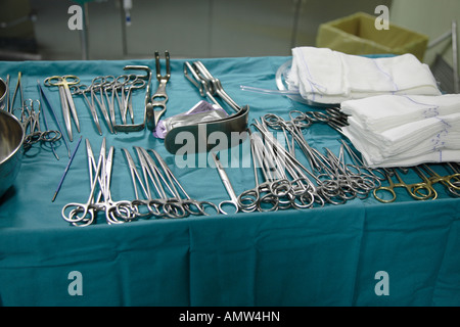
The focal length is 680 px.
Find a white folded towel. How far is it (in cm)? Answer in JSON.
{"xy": [356, 76], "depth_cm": 166.4}
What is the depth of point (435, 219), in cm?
136.7
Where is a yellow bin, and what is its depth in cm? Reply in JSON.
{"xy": [369, 37], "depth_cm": 238.2}
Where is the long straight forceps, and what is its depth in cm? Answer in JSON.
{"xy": [90, 202], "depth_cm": 131.0}
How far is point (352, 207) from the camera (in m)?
1.330
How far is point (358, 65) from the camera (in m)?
1.704
